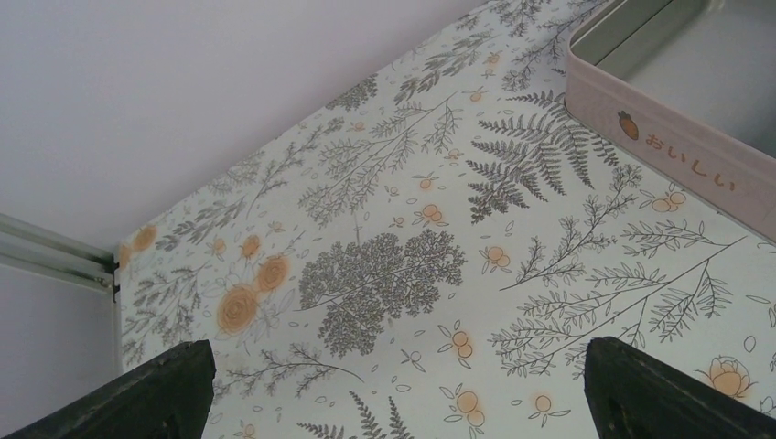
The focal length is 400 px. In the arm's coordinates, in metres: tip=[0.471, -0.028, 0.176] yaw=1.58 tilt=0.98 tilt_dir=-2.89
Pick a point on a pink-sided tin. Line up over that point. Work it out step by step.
Pink-sided tin: pixel (672, 66)
Where the gripper would land: (493, 403)
Offset right in the image ≈ 0.160 m
Offset up in the image ≈ 0.222 m
Image right, in the arm's axes = (cos(yaw), sin(yaw)) = (cos(1.58), sin(1.58)) = (-0.009, 1.000)
Image up, in the arm's axes = (-sin(yaw), cos(yaw)) = (-1.000, -0.009)
Move = offset right × image right + offset up × image up = 0.160 × (-0.009, 1.000) + 0.222 × (-1.000, -0.009) = (-0.223, 0.158) m
Goal = tip + move = (0.471, -0.028) + (-0.223, 0.158) = (0.248, 0.130) m
Length of the move = √((-0.223)² + 0.158²) = 0.273 m
Lined up already (within 0.02 m)? 0.273 ≥ 0.02, so no
